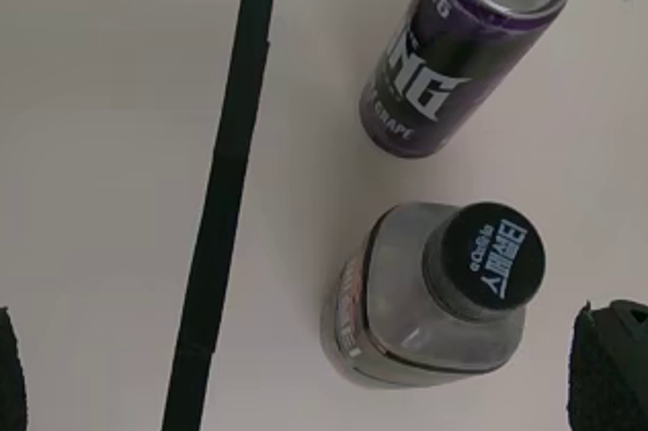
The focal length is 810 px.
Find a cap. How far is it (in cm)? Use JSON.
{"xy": [487, 255], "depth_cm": 27.3}
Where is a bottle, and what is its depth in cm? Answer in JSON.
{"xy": [427, 306], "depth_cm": 29.4}
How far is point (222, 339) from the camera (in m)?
0.41
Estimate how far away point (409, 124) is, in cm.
41.5
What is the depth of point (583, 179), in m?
0.48
